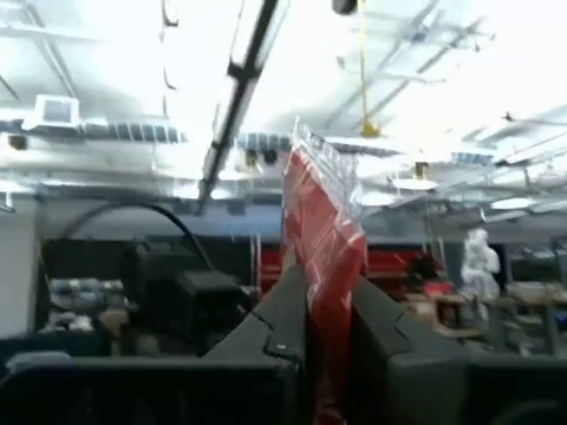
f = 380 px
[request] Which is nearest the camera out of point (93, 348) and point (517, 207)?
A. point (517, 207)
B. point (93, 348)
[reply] B. point (93, 348)
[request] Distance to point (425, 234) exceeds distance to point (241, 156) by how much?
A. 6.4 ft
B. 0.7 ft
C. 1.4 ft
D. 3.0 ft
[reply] D. 3.0 ft
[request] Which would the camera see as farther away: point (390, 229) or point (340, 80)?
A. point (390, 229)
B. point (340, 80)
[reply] A. point (390, 229)
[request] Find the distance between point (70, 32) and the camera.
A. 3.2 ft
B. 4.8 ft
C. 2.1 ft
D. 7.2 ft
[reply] D. 7.2 ft
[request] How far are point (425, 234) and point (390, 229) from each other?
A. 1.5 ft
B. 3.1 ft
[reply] A. 1.5 ft
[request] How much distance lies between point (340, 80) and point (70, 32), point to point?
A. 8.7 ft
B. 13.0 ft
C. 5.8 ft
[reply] C. 5.8 ft
